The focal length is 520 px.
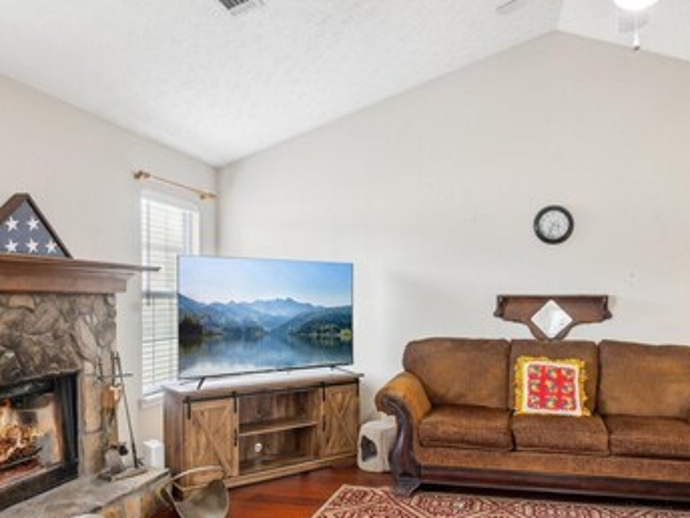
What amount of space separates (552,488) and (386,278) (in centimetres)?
205

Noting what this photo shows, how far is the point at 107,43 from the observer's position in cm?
280

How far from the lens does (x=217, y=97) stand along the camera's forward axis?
11.8 feet

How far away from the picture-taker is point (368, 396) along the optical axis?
4.37 meters

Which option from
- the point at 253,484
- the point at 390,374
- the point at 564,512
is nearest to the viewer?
the point at 564,512

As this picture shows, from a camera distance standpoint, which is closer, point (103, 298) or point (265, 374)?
point (103, 298)

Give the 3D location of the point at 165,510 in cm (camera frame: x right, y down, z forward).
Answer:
(-108, 154, 313)

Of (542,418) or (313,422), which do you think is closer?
(542,418)

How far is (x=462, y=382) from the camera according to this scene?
12.2ft

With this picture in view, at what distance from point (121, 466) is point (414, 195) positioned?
286cm

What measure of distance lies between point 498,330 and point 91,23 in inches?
128

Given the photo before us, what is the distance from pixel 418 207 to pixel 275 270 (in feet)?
4.29

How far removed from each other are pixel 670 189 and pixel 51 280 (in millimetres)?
4105

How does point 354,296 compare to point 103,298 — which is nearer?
point 103,298

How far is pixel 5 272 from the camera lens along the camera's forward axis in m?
2.58

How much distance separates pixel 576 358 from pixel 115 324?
122 inches

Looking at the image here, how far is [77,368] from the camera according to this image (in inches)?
120

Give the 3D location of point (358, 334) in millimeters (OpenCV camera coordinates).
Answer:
(128, 660, 4432)

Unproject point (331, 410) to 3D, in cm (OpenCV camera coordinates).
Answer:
(-9, 115, 383)

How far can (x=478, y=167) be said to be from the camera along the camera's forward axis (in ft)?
13.8

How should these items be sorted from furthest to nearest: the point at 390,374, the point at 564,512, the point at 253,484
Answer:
the point at 390,374 → the point at 253,484 → the point at 564,512

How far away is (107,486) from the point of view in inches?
114

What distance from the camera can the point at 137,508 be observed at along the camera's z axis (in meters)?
2.90
